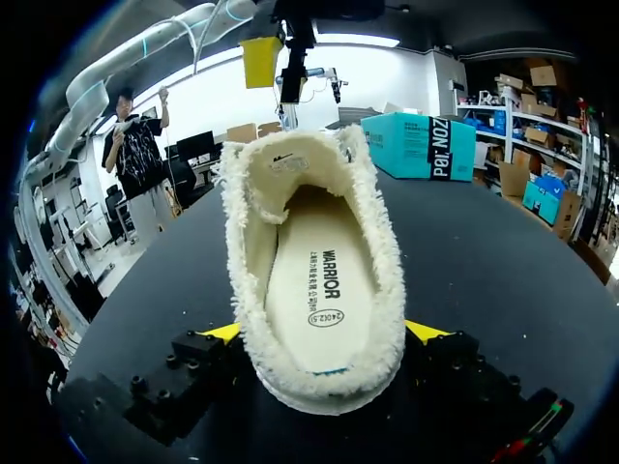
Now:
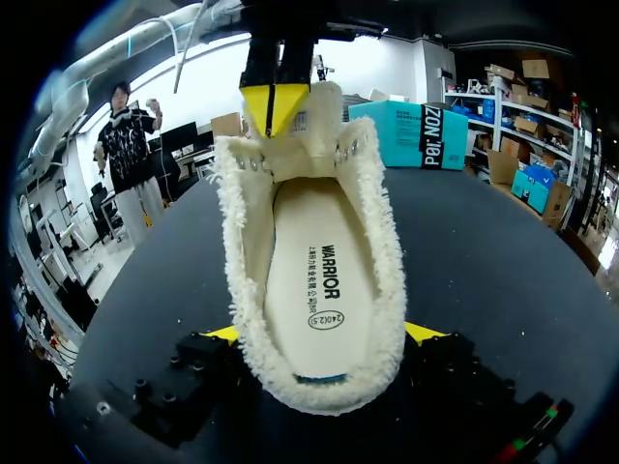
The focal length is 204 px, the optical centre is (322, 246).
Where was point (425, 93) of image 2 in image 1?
[437, 105]
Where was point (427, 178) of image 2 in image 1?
[436, 189]
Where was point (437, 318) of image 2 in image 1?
[436, 321]
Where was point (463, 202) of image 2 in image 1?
[470, 211]
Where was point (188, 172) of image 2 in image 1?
[203, 180]
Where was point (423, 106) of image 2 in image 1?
[430, 118]
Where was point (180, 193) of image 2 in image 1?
[193, 201]
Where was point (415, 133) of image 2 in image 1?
[423, 145]
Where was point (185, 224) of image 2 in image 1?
[197, 228]
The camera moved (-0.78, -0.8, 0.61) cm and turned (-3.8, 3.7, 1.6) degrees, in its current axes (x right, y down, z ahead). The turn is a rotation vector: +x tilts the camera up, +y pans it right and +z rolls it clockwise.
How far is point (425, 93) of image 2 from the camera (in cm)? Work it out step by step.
In image 1: (437, 105)
Lens distortion: too large to triangulate
Depth ≈ 244.3 cm
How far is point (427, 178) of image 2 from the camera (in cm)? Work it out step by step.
In image 1: (436, 189)
Lens distortion: too large to triangulate
Depth ≈ 33.6 cm
